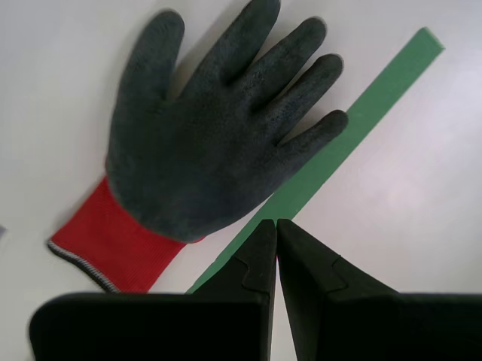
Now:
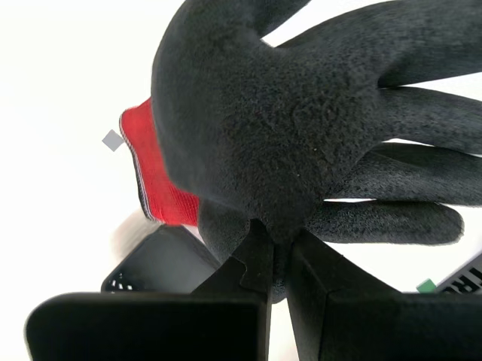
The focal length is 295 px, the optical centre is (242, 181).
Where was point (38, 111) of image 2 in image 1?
out of view
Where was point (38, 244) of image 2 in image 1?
out of view
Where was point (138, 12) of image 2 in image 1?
out of view
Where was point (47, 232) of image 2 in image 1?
out of view
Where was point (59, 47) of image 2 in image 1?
out of view
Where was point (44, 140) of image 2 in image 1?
out of view
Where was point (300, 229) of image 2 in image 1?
on the gripper
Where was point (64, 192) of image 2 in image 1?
out of view
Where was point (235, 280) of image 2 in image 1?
on the gripper
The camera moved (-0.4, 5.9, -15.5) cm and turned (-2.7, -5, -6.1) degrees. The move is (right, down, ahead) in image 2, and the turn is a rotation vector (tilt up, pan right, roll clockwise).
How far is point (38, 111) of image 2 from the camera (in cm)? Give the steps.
Match in image 1: out of view, so can't triangulate
Depth by eye ≈ 38.6 cm
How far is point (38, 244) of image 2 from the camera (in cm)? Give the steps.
Match in image 1: out of view, so can't triangulate
Depth by eye ≈ 42.3 cm
